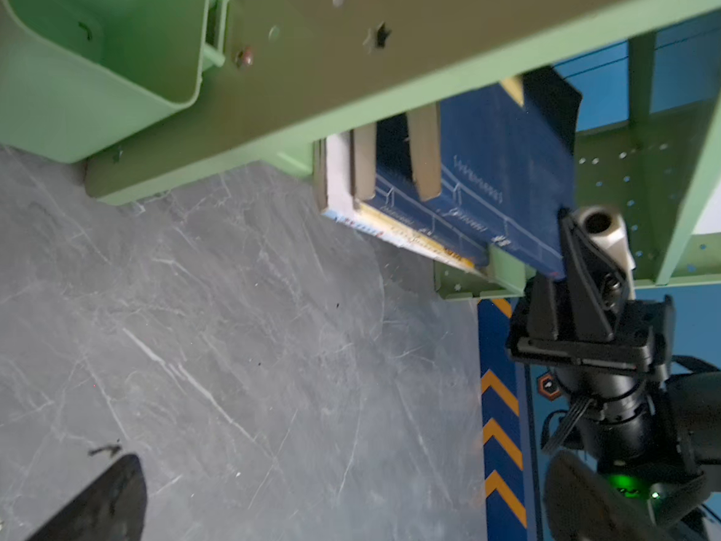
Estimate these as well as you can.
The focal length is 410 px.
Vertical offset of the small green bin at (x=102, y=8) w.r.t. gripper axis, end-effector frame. up: 9.2 cm
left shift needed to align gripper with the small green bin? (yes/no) yes
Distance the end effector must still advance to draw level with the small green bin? 18.4 cm
